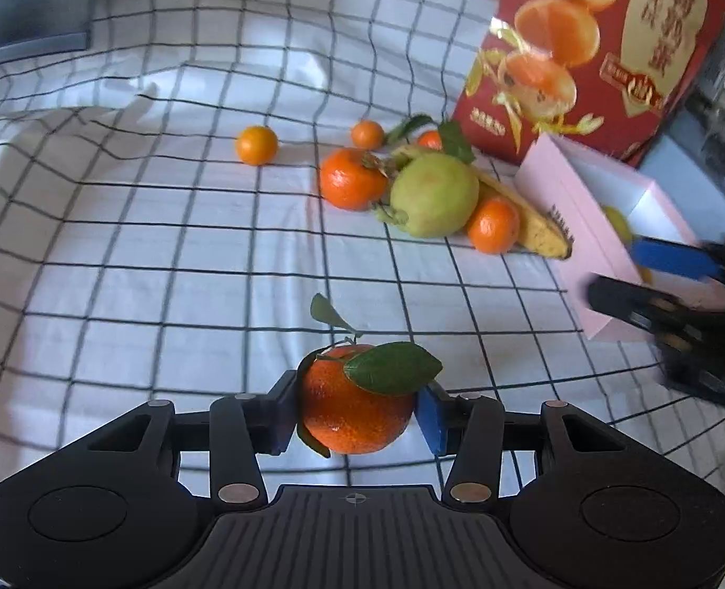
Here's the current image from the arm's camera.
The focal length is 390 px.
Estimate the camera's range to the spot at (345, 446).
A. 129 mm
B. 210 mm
A. 129 mm
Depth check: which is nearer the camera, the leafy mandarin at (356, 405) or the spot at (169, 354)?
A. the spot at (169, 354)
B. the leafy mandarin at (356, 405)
B. the leafy mandarin at (356, 405)
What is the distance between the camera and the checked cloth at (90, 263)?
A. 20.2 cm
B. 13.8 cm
A. 20.2 cm
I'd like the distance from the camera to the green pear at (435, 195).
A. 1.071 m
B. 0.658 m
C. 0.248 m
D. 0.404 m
C. 0.248 m
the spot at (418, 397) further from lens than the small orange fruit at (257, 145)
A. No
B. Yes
A. No
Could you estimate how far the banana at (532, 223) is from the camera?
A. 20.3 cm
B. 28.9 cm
B. 28.9 cm
